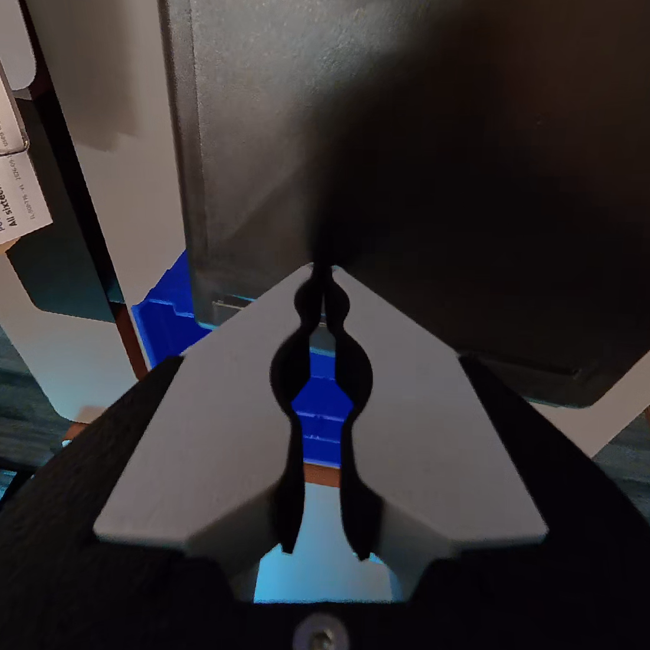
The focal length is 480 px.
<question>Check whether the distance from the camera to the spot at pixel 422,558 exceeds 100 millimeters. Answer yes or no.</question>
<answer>no</answer>
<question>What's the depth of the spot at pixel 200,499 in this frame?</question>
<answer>approx. 69 millimeters</answer>
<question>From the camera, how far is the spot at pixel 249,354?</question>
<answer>approx. 98 millimeters</answer>
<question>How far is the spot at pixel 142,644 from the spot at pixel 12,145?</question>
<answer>approx. 290 millimeters</answer>
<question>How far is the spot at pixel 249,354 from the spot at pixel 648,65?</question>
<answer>approx. 101 millimeters</answer>
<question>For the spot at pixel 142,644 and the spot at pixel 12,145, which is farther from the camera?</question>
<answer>the spot at pixel 12,145</answer>
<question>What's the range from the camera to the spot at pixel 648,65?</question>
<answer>approx. 96 millimeters</answer>
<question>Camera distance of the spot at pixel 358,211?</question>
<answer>approx. 133 millimeters</answer>
